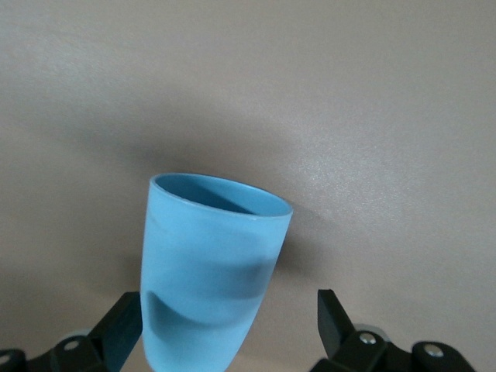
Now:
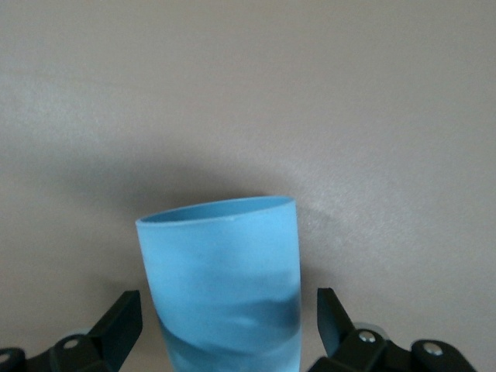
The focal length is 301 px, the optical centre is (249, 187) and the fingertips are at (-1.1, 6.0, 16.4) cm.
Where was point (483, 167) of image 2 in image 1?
[474, 155]
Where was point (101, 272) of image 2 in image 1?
[107, 233]
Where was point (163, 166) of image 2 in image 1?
[171, 131]
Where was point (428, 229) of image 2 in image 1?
[412, 209]
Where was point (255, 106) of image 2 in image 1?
[262, 79]
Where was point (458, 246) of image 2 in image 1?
[438, 225]
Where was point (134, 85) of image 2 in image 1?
[145, 49]
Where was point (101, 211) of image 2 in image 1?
[112, 171]
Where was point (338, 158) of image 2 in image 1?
[337, 136]
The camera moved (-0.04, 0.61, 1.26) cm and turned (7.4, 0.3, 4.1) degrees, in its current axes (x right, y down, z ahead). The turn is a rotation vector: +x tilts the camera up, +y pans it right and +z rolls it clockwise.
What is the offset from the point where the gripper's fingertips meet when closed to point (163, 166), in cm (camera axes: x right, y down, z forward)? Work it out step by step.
Match in image 1: (171, 131)
Lens distortion: small
With the camera's turn undone = (171, 131) rotated by (-7.4, -0.3, -4.1) degrees = (168, 176)
Shift in y = 176 − 166 = 10 px
Pixels from centre = 176 − 187 = -11 px
Depth = (focal length × move down − pixels from centre × move ahead) / shift = (301 × 0.61 − (-11) × 1.26) / 10 = (183.61 − (-13.86)) / 10 = 197.47 / 10 = 19.7 cm
Right of the camera = (x − centre x) × depth / focal length = (163 − 249) × 19.7 / 301 = -5.6 cm
Down from the camera = (y − centre y) × depth / focal length = (166 − 187) × 19.7 / 301 = -1.4 cm
From the fingertips = (right, down, depth) − fingertips = (-5.6, -1.4, 19.7) − (-1.1, 6.0, 16.4) = (-4.5, -7.4, 3.3) cm
Would closing now pinch that exact spot? no
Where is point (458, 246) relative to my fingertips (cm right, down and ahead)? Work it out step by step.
Match in image 1: (438, 225)
Lens distortion: small
With the camera's turn undone = (438, 225) rotated by (-7.4, -0.3, -4.1) degrees = (444, 251)
Shift in x = 444 − 458 = -14 px
Pixels from centre = 444 − 249 = 195 px
Depth = (focal length × move right − pixels from centre × move ahead) / shift = (301 × (-0.04) − 195 × 1.26) / (-14) = (-12.04 − 245.7) / (-14) = -257.74 / (-14) = 18.4 cm
Right of the camera = (x − centre x) × depth / focal length = (458 − 249) × 18.4 / 301 = 12.8 cm
Down from the camera = (y − centre y) × depth / focal length = (246 − 187) × 18.4 / 301 = 3.6 cm
From the fingertips = (right, down, depth) − fingertips = (12.8, 3.6, 18.4) − (-1.1, 6.0, 16.4) = (13.9, -2.4, 2.0) cm
Would closing now pinch that exact spot? no
